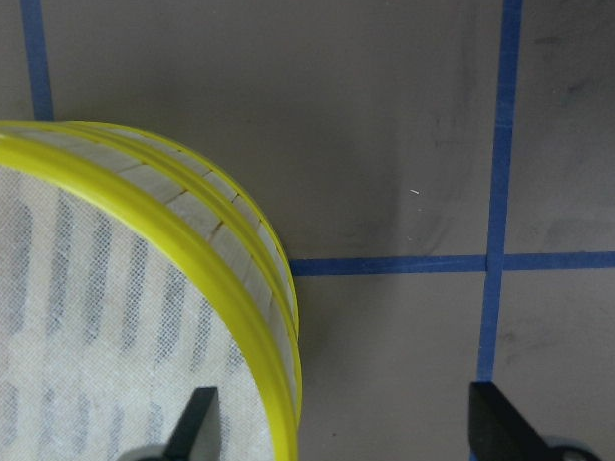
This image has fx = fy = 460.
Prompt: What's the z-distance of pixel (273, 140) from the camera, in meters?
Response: 0.244 meters.

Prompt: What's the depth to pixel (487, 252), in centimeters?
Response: Somewhere near 26.2 centimeters.

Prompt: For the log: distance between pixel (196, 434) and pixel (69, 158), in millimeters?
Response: Close to 82 millimeters.

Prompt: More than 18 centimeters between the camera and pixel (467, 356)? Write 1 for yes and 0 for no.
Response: 1

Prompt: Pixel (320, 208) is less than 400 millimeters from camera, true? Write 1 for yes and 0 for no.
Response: 1

